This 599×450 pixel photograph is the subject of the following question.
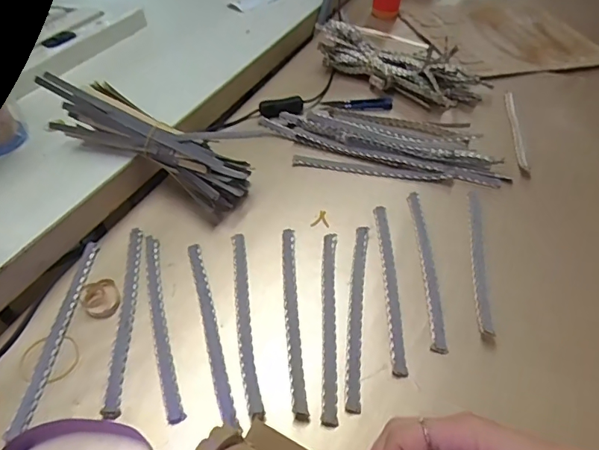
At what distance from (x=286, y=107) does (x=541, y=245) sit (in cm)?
36.7

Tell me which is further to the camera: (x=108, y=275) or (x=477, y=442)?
(x=108, y=275)

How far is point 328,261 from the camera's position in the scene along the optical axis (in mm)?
456

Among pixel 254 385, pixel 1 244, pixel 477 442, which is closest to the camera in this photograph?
pixel 477 442

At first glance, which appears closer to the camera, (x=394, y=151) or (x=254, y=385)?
(x=254, y=385)

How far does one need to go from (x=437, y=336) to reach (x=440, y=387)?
43 mm

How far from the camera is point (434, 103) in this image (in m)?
0.636

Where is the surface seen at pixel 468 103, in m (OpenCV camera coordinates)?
(0.242, -0.174, 0.659)

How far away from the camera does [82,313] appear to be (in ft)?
1.361

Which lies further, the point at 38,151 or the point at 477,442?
the point at 38,151

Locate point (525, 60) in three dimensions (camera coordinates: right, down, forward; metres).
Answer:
(0.363, -0.264, 0.739)

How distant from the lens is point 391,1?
0.841 metres

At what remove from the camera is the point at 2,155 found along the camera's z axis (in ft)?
1.695

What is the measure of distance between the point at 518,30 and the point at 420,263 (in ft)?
1.936

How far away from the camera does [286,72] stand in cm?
76.0

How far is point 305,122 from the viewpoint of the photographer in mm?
595

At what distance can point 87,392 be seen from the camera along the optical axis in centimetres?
36.7

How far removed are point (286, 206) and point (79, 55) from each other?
0.419 meters

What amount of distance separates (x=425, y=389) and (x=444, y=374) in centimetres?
2.4

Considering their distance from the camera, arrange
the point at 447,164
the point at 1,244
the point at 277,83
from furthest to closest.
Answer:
the point at 277,83
the point at 447,164
the point at 1,244

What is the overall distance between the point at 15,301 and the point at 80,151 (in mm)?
191

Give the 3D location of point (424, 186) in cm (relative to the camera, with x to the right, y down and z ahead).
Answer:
(14.6, -4.5, 53.6)

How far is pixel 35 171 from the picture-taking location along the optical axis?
0.502 m
